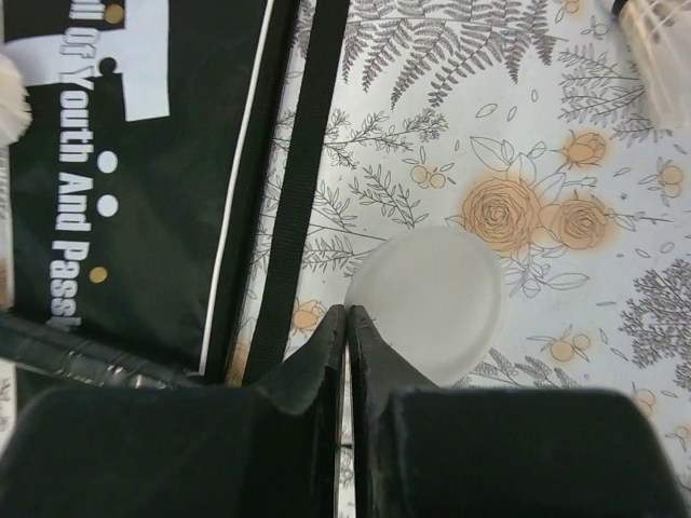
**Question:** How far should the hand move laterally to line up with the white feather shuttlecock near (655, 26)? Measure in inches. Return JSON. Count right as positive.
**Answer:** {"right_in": 5.6}

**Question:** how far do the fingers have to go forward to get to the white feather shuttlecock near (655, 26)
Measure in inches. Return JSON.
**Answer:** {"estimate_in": 5.0}

